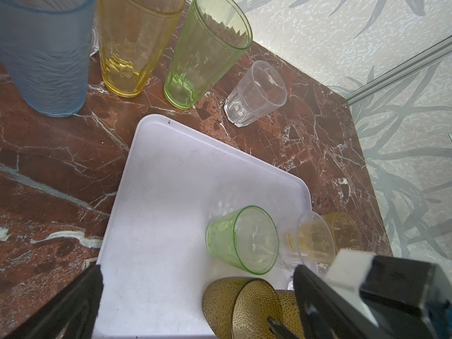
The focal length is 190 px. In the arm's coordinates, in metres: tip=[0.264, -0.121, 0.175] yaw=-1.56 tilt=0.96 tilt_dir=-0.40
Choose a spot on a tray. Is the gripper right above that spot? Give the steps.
Tray: at (189, 179)
Where the gripper would land: (131, 261)
Offset right in the image: about 0.073 m
Offset up in the image: about 0.107 m
Image right, in the arm's axes = (cos(yaw), sin(yaw)) = (cos(-1.56), sin(-1.56)) = (0.011, -1.000)
Image up, in the arm's axes = (-sin(yaw), cos(yaw)) = (1.000, 0.011)
Move = offset right * image right + offset up * image up = 0.073 * (0.011, -1.000) + 0.107 * (1.000, 0.011) = (0.108, -0.072) m
New position = tip + move = (0.264, -0.121) + (0.108, -0.072) = (0.372, -0.193) m
Distance to move = sqrt(0.108^2 + (-0.072)^2) = 0.130 m
Lined up (within 0.02 m)? 0.130 >= 0.02, so no
